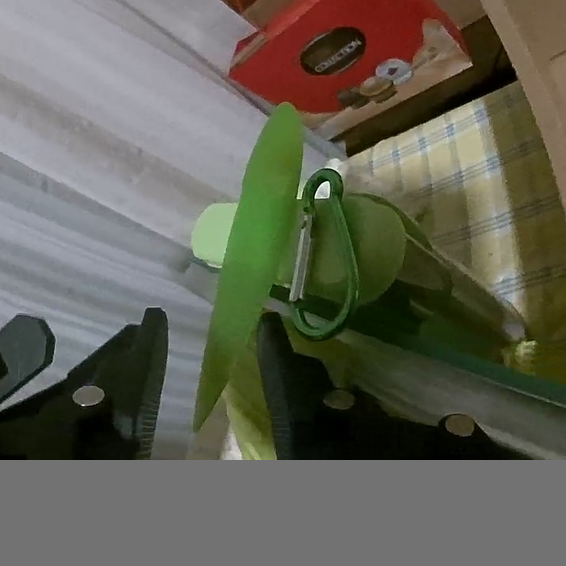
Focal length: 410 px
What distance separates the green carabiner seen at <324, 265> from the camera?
approx. 4.2 in

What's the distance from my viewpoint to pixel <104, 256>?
approx. 19.5 in

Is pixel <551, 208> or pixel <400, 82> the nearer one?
pixel <551, 208>

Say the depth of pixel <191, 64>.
approx. 20.9 in

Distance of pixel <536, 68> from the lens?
approx. 6.7 in

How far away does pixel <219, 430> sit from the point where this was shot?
approx. 15.5 in

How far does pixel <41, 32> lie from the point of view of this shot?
approx. 15.5 in

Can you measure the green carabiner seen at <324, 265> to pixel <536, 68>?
approx. 6.6 in

